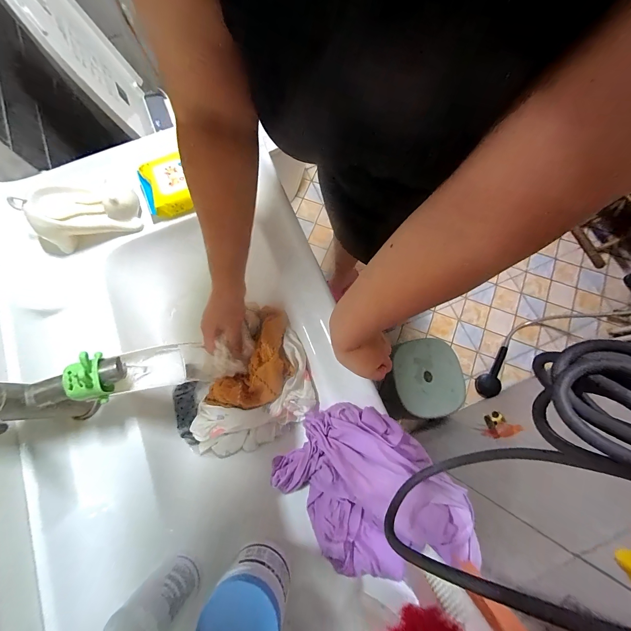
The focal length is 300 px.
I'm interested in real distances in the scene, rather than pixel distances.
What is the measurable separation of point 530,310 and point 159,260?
1372mm

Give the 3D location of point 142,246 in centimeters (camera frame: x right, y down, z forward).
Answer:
(-32.0, -12.8, 54.5)

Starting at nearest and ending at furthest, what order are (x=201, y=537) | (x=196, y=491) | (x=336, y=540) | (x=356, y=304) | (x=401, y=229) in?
(x=401, y=229) → (x=356, y=304) → (x=336, y=540) → (x=201, y=537) → (x=196, y=491)

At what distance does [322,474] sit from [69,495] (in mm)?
341

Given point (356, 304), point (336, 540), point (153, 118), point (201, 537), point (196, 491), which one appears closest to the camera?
point (356, 304)

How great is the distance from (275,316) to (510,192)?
0.38m

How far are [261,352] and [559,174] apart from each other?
15.40 inches

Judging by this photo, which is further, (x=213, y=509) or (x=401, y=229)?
(x=213, y=509)

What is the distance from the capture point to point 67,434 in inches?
16.62

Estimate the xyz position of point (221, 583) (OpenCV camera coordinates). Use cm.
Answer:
(-9.8, 28.1, 30.9)

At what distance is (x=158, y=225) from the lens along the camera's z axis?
53.4 centimetres

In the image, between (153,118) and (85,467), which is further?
(153,118)

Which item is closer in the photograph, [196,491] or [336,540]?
[336,540]

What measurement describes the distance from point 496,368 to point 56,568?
131.6cm

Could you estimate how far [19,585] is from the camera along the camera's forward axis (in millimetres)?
328

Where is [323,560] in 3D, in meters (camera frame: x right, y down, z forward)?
(0.011, 0.324, 0.391)

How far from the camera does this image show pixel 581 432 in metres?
0.14

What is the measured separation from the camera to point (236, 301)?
447mm

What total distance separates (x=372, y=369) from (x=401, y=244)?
19.5 cm

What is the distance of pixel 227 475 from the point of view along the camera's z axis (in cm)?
50.1

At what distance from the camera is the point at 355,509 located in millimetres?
401

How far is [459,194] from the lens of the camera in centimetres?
20.9

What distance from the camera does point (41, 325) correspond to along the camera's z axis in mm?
454
